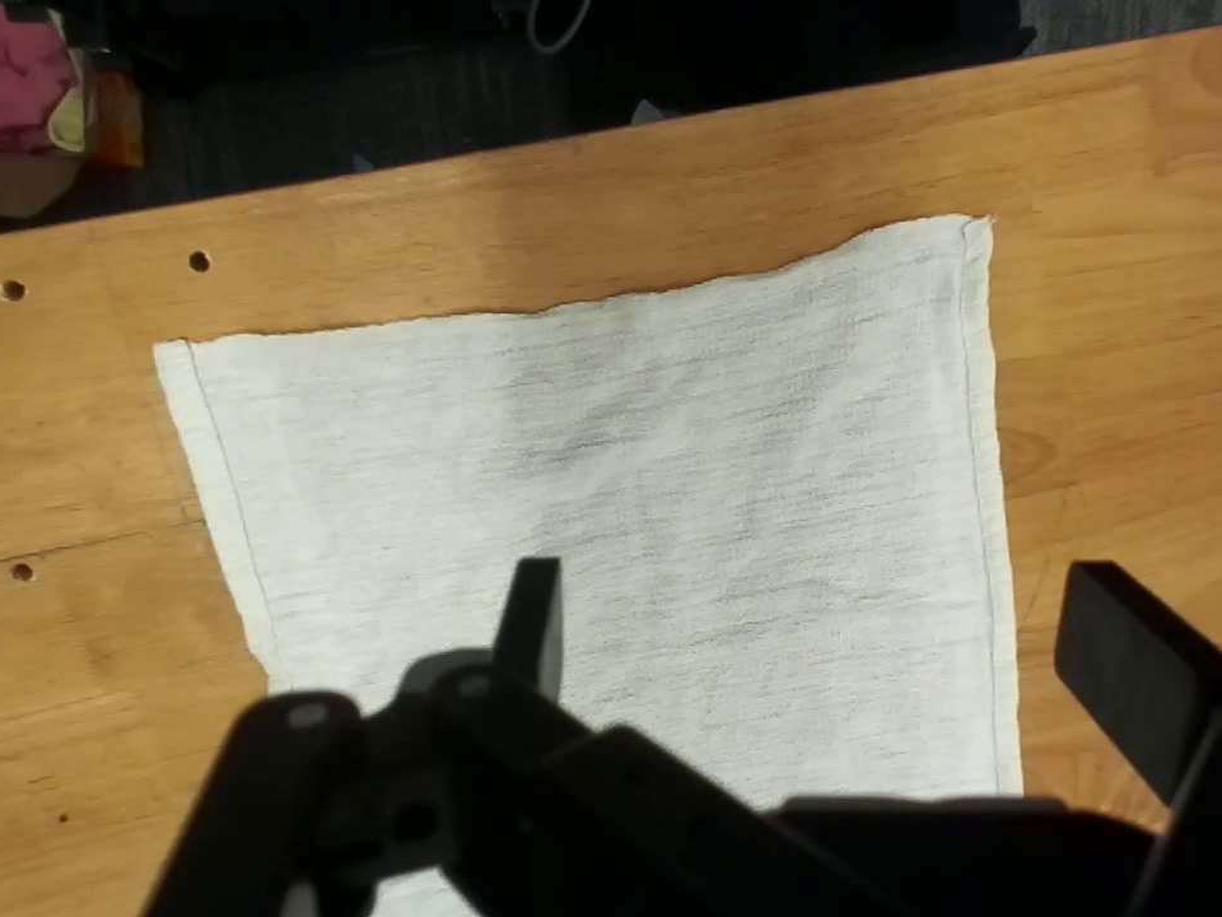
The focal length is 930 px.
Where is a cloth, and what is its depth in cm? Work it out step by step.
Pixel: (717, 437)
Endpoints: (215, 549), (1002, 503)
Apparent size = √((1002 − 215)² + (549 − 503)²) = 788 px
Actual size ≈ 40.2 cm
Distance from the camera = focal length × actual size / apparent size = 930 × 40.2 / 788 = 47.4 cm
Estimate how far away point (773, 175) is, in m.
0.440
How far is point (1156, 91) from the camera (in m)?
0.453
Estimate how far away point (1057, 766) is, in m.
0.552
